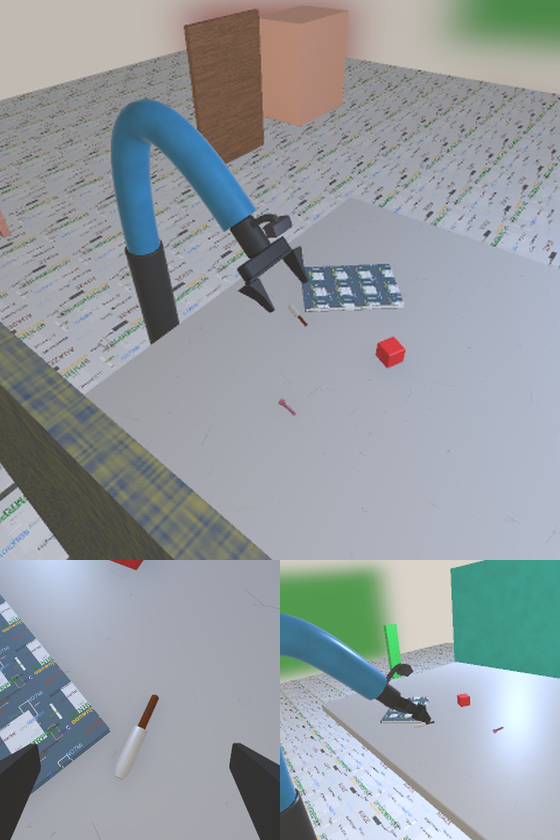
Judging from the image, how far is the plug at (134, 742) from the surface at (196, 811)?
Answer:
0.063 m.
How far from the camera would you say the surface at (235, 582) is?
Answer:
0.249 m.
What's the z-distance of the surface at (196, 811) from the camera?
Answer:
0.166 m.
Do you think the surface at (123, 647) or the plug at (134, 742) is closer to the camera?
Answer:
The plug at (134, 742).
